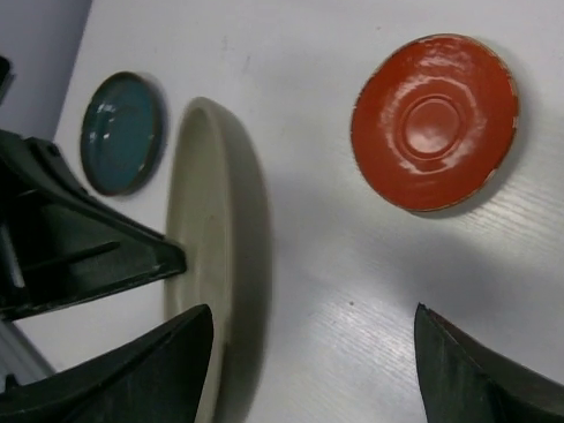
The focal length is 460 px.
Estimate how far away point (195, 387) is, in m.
0.132
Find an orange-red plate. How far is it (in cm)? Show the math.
Pixel: (436, 120)
Edges: (377, 192), (492, 52)
Apparent span = sqrt((492 - 377)**2 + (192 - 52)**2) = 181 px
Physical span ~ 11.6 cm
Distance = focal length * physical span / apparent span = 460 * 11.6 / 181 = 29.5 cm
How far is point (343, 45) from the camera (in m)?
0.368
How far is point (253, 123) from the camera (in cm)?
41.6
